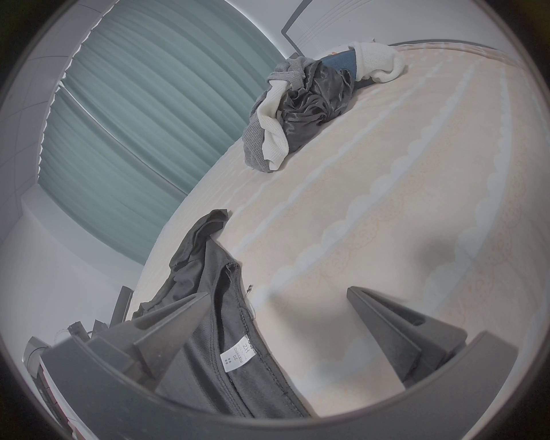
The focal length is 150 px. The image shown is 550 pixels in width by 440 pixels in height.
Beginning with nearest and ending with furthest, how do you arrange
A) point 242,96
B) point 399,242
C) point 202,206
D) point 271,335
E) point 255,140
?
point 399,242 < point 271,335 < point 255,140 < point 202,206 < point 242,96

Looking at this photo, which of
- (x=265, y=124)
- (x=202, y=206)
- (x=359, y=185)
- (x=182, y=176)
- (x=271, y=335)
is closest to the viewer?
(x=271, y=335)

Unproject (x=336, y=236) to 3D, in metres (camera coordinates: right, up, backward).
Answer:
(0.049, -0.013, -0.110)

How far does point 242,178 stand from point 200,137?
1.312 metres

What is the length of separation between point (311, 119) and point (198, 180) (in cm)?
157.7

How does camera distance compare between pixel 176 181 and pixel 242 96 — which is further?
pixel 176 181

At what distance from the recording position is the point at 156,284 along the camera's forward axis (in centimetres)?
39.0

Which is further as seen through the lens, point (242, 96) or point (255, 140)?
point (242, 96)

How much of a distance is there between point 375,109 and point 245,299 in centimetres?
30.2

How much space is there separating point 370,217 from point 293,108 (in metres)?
0.208

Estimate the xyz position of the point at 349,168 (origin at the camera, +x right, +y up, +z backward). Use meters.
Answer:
(0.078, 0.054, -0.140)

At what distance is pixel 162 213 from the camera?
157.3cm

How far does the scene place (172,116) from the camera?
1043 mm

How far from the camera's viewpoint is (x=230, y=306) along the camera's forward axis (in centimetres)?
13.7

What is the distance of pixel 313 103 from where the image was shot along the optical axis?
199 millimetres

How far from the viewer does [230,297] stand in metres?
0.144

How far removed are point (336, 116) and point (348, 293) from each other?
27.7cm

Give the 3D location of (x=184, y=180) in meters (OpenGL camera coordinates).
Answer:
(-0.982, 0.423, -1.440)

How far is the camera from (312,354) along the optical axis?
0.237ft

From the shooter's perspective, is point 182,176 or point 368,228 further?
point 182,176

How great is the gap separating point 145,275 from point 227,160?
0.839 m

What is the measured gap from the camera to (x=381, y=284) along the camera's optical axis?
0.072m

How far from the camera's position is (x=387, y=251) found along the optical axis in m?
0.079
